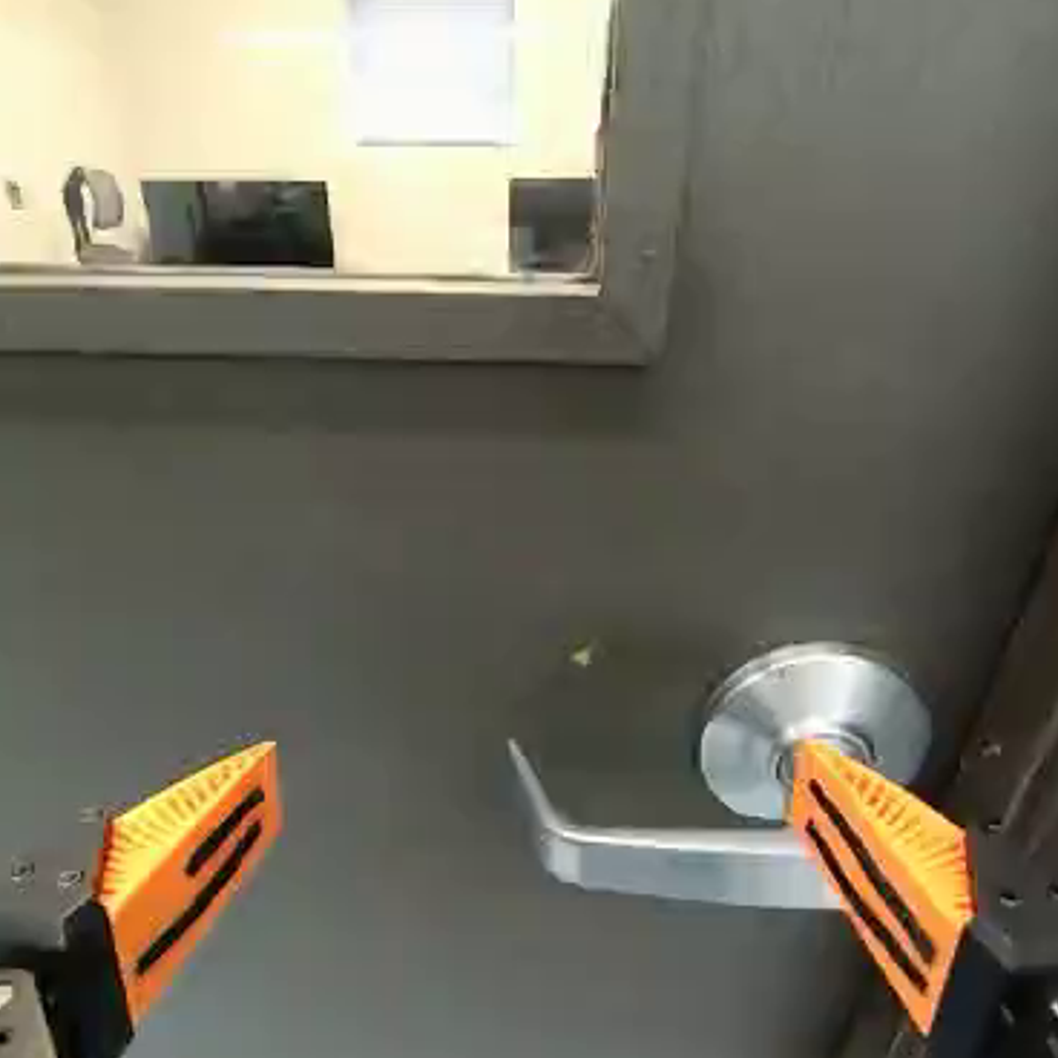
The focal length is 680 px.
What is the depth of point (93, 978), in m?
0.114
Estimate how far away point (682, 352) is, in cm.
20.9
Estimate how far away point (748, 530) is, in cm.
23.4
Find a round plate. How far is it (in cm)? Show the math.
Position in the image: (797, 694)
Opposite edges: (700, 756), (916, 696)
Size in the image = sqrt((916 - 700)^2 + (756 - 696)^2) = 224 px
Physical size ≈ 8.2 cm
Depth = focal length * physical size / size in the image = 680 * 8.2 / 224 = 24.9 cm
